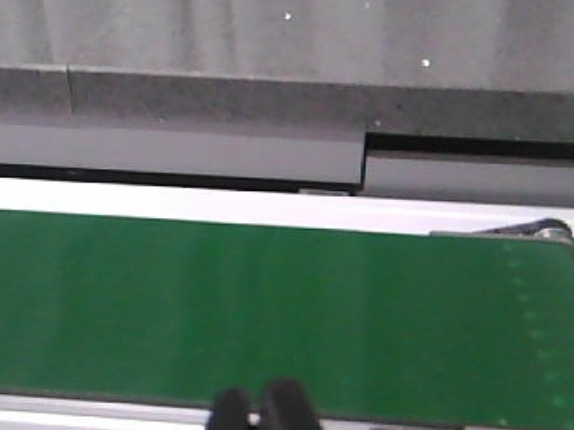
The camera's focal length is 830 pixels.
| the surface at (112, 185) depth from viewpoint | 64.1 cm |
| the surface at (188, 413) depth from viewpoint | 33.6 cm |
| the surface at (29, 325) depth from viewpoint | 38.0 cm |
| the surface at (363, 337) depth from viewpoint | 37.5 cm |
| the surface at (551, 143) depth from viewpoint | 59.1 cm |
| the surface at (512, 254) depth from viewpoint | 43.9 cm |
